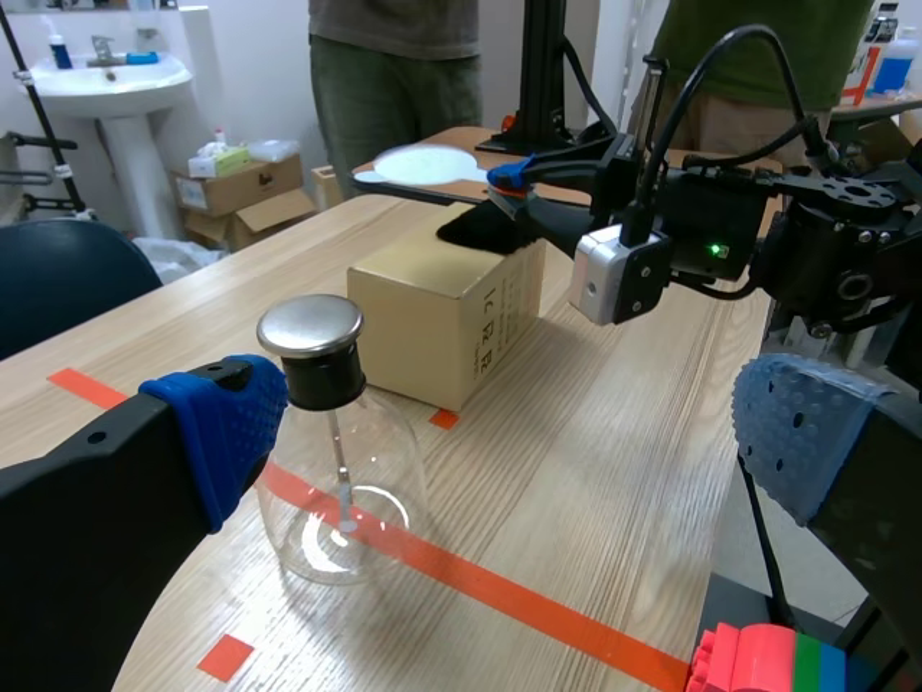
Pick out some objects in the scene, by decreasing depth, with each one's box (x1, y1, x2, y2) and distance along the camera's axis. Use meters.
- white plastic bag: [248, 140, 300, 163], 2.220 m
- brown cardboard box: [184, 189, 315, 251], 2.185 m
- brown cardboard box: [173, 156, 304, 216], 2.182 m
- metal faucet: [89, 35, 124, 66], 2.045 m
- white plastic bag: [134, 238, 228, 284], 2.026 m
- brown cardboard box: [311, 166, 343, 210], 2.015 m
- white sink: [32, 55, 193, 118], 1.902 m
- dark blue chair: [0, 219, 161, 359], 0.576 m
- brown cardboard box: [347, 205, 545, 411], 0.403 m
- clear glass bottle: [256, 296, 428, 584], 0.288 m

